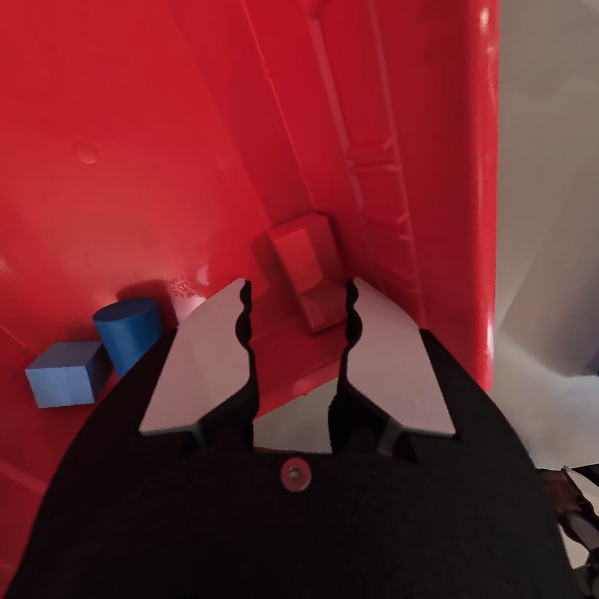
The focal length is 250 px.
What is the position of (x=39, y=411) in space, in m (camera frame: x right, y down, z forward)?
(-0.142, 0.061, 0.138)

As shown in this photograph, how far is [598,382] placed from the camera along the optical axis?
32.6 cm

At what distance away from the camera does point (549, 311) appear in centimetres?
24.4

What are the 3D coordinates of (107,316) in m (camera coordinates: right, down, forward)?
(-0.094, 0.008, 0.123)

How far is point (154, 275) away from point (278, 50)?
0.12m

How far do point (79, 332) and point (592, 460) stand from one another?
754 mm

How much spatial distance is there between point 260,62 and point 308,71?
0.141 ft

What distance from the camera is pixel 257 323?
0.573ft

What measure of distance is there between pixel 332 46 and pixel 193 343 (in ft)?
0.33

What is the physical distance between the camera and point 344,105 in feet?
0.27

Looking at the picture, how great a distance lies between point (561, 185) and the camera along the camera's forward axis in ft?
0.61

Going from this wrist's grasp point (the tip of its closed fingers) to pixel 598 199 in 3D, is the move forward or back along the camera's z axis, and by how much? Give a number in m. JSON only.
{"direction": "forward", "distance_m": 0.056}

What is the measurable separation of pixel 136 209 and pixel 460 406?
15.9 cm

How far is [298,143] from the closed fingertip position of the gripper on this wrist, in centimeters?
7.0

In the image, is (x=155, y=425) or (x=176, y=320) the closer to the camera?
(x=155, y=425)

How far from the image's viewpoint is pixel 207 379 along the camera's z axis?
0.239ft

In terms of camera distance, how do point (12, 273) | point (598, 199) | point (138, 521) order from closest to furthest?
1. point (138, 521)
2. point (12, 273)
3. point (598, 199)

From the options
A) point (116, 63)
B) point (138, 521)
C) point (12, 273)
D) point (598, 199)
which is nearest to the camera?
point (138, 521)

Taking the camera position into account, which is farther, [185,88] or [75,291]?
[75,291]

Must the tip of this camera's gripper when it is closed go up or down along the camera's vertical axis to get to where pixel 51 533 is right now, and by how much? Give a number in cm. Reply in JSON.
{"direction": "down", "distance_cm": 5.1}

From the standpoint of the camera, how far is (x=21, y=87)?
0.10 m

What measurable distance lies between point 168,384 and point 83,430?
0.02 meters

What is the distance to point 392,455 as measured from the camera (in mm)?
66

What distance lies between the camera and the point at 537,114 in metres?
0.16

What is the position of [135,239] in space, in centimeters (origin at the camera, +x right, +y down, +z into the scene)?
(-8.8, -3.2, 13.5)

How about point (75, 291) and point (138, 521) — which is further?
point (75, 291)

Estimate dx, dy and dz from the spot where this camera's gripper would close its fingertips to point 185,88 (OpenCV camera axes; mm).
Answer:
(-51, -86, -29)
